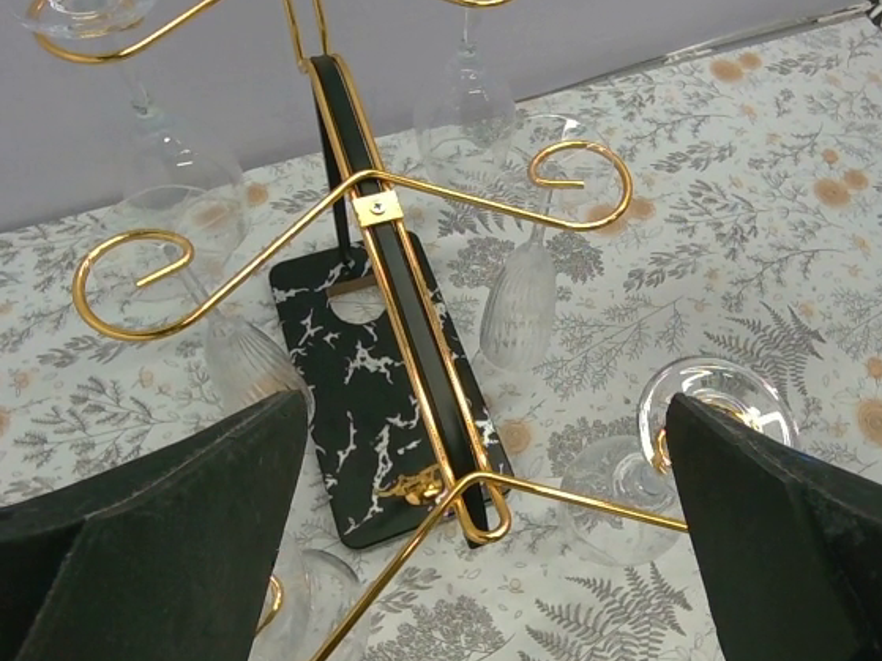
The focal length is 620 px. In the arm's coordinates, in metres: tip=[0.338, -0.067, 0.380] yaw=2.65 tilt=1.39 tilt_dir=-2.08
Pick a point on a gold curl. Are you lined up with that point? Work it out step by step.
Gold curl: at (149, 234)
Where the gripper would land, going straight down: (466, 510)
Error right in the picture ≈ -0.141 m
Error up in the picture ≈ 0.109 m
Picture right, in the arm's axes = (cos(yaw), sin(yaw)) = (cos(2.65), sin(2.65)) = (-0.882, 0.472)
Picture up, in the arm's axes = (-sin(yaw), cos(yaw)) = (-0.472, -0.882)
Move = error right × picture right + error up × picture up = -0.141 × (-0.882, 0.472) + 0.109 × (-0.472, -0.882) = (0.073, -0.163) m
Target = tip + move = (0.338, -0.067) + (0.073, -0.163) = (0.411, -0.230) m
Distance to move = √(0.073² + (-0.163)²) = 0.179 m
Lined up (within 0.02 m)? 0.179 ≥ 0.02, so no
